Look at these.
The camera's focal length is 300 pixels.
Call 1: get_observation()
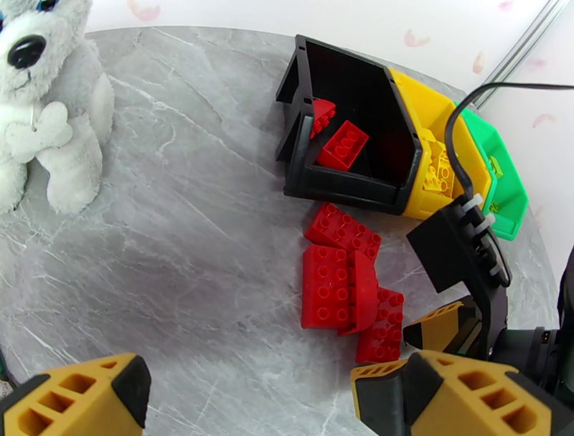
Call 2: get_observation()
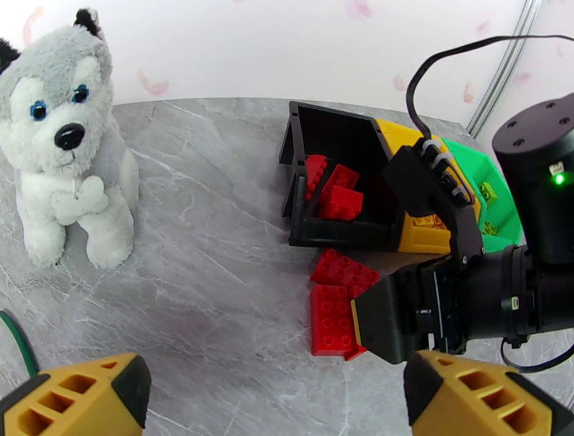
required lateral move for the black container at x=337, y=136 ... Right
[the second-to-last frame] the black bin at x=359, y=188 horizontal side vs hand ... Right
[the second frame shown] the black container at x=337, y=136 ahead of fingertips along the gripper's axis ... 0.343m
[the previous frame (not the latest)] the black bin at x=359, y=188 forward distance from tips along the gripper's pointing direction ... 0.181m
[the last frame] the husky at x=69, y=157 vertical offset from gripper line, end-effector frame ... Up: 0.052m
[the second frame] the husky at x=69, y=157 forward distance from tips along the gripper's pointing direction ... 0.101m
